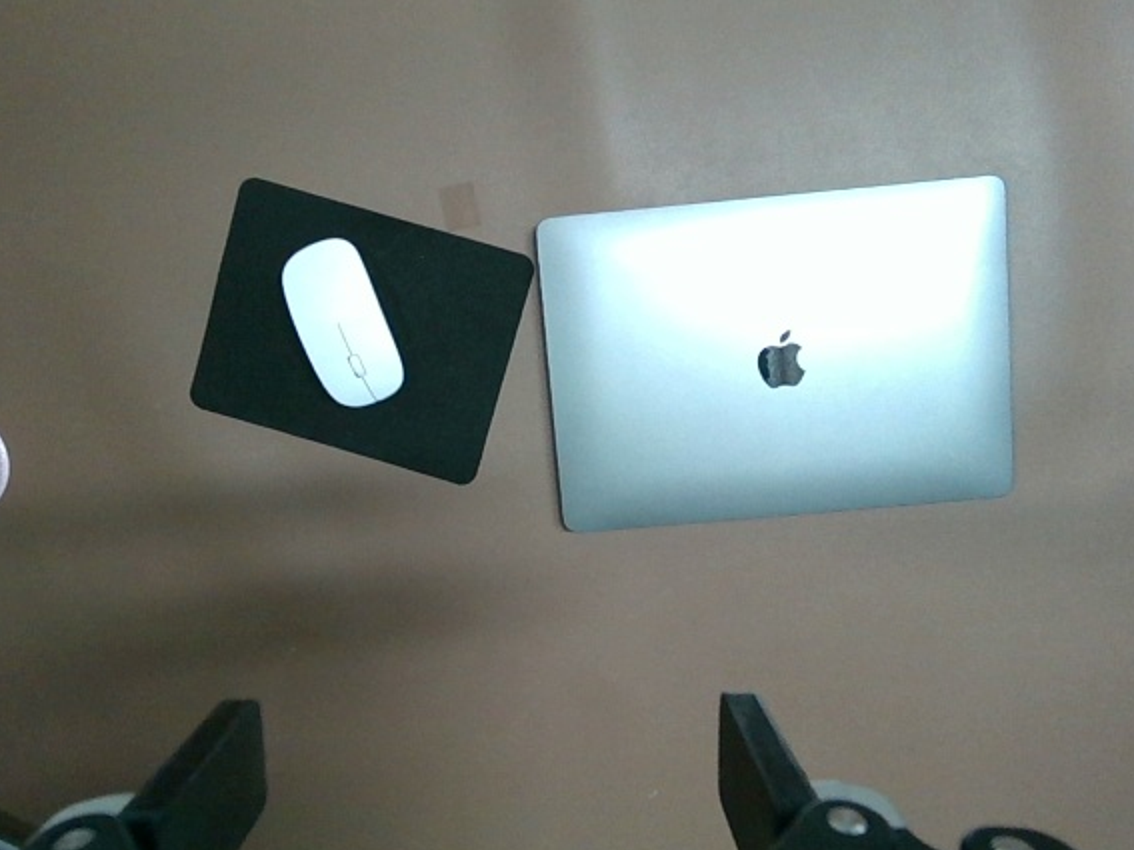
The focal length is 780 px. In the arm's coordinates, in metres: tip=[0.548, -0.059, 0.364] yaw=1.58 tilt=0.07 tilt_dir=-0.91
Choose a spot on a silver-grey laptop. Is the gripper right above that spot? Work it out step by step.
Silver-grey laptop: pixel (789, 353)
Spot straight below the gripper: (557, 443)
Gap right in the picture ≈ 0.154 m
Gap up in the picture ≈ 0.058 m
Picture right, in the arm's axes = (cos(yaw), sin(yaw)) = (cos(1.58), sin(1.58)) = (-0.009, 1.000)
Picture up, in the arm's axes = (-sin(yaw), cos(yaw)) = (-1.000, -0.009)
Move = gap right * picture right + gap up * picture up = 0.154 * (-0.009, 1.000) + 0.058 * (-1.000, -0.009) = (-0.059, 0.153) m
New position = tip + move = (0.548, -0.059) + (-0.059, 0.153) = (0.489, 0.094) m
Distance to move = sqrt((-0.059)^2 + 0.153^2) = 0.164 m
Lined up (within 0.02 m)? 0.164 >= 0.02, so no
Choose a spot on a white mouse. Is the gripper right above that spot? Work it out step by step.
White mouse: pixel (331, 301)
Spot straight below the gripper: (557, 443)
Gap right in the picture ≈ -0.145 m
Gap up in the picture ≈ 0.099 m
Picture right, in the arm's axes = (cos(yaw), sin(yaw)) = (cos(1.58), sin(1.58)) = (-0.009, 1.000)
Picture up, in the arm's axes = (-sin(yaw), cos(yaw)) = (-1.000, -0.009)
Move = gap right * picture right + gap up * picture up = -0.145 * (-0.009, 1.000) + 0.099 * (-1.000, -0.009) = (-0.098, -0.146) m
New position = tip + move = (0.548, -0.059) + (-0.098, -0.146) = (0.450, -0.205) m
Distance to move = sqrt((-0.098)^2 + (-0.146)^2) = 0.176 m
Lined up (within 0.02 m)? 0.176 >= 0.02, so no
